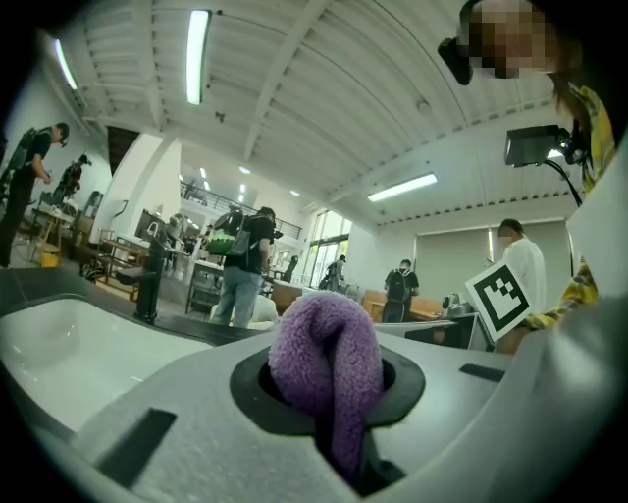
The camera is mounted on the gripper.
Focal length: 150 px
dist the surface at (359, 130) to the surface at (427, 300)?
3.38 m
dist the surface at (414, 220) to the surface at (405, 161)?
2.09 m
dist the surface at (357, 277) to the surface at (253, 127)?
4.36 m
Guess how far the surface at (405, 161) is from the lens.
1.86 m
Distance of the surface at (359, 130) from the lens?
1.64 m
